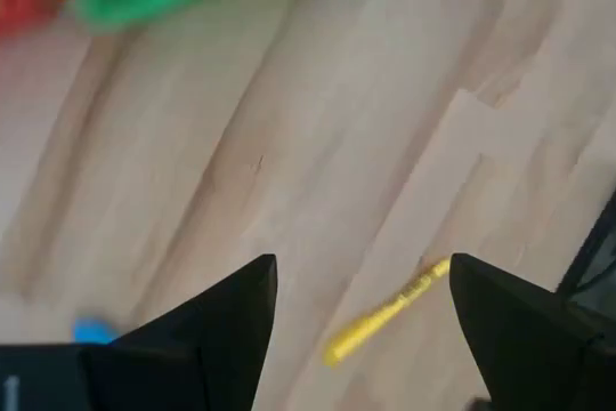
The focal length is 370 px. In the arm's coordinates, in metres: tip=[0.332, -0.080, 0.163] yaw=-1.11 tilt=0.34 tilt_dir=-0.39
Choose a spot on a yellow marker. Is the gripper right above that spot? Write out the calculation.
Yellow marker: pixel (382, 320)
Going straight down, the gripper lands at: (288, 205)
Offset right in the picture ≈ 0.077 m
Offset up in the picture ≈ -0.100 m
Picture right, in the arm's axes = (cos(yaw), sin(yaw)) = (cos(-1.11), sin(-1.11)) = (0.445, -0.896)
Picture up, in the arm's axes = (-sin(yaw), cos(yaw)) = (0.896, 0.445)
Move = offset right · picture right + offset up · picture up = 0.077 · (0.445, -0.896) + (-0.100) · (0.896, 0.445) = (-0.055, -0.113) m
Goal = tip + move = (0.332, -0.080) + (-0.055, -0.113) = (0.277, -0.193) m
Length of the move = √((-0.055)² + (-0.113)²) = 0.126 m
Lined up (within 0.02 m)? 0.126 ≥ 0.02, so no
